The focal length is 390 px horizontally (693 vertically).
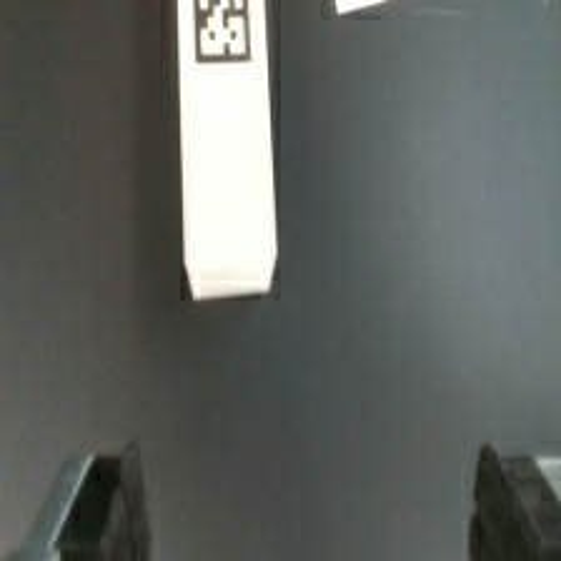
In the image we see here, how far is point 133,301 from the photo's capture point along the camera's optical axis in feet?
0.507

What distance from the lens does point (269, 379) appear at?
0.513 feet

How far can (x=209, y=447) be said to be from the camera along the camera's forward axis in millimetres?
150

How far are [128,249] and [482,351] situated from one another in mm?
148

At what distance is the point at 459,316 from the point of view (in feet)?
0.556

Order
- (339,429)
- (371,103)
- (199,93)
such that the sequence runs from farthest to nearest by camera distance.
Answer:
(371,103)
(339,429)
(199,93)

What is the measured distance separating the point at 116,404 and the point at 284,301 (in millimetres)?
67

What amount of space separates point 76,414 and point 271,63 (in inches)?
4.43

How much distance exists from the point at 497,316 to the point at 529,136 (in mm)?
54

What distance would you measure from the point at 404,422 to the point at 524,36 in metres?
0.126

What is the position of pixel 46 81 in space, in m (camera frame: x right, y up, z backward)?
(-0.098, 0.045, -0.163)

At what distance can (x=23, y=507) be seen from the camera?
5.50 inches

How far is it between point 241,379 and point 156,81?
80 millimetres

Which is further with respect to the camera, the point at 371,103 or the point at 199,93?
the point at 371,103

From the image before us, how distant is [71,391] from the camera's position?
147mm

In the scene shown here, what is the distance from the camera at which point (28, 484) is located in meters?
0.141

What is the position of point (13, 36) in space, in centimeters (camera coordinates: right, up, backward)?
(-11.3, 5.6, -16.4)

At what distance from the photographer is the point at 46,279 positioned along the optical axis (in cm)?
15.2

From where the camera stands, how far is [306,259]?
165 millimetres

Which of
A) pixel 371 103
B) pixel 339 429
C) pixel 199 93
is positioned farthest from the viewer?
pixel 371 103

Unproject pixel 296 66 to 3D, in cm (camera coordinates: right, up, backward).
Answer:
(0.5, 5.3, -17.7)

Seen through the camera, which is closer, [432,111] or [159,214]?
[159,214]

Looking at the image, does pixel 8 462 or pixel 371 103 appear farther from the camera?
pixel 371 103
